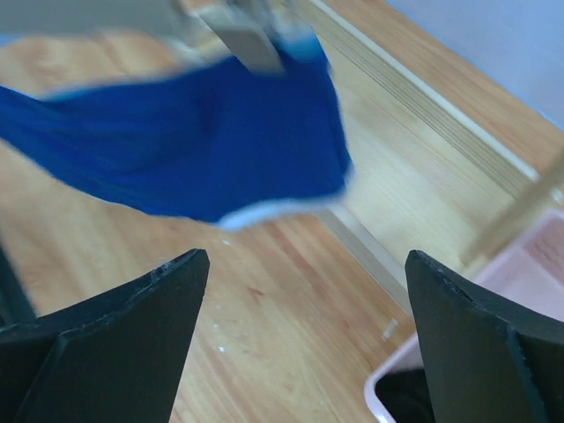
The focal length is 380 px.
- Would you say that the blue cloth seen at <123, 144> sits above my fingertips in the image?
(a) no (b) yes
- b
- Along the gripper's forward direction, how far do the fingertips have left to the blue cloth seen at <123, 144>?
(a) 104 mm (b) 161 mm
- a
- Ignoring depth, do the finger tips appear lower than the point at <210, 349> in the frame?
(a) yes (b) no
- b
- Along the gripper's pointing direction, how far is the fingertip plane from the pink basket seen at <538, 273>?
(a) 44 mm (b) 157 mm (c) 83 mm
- b
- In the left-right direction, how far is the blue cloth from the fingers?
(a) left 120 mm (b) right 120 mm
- a
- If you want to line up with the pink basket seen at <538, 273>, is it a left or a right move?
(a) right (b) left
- a
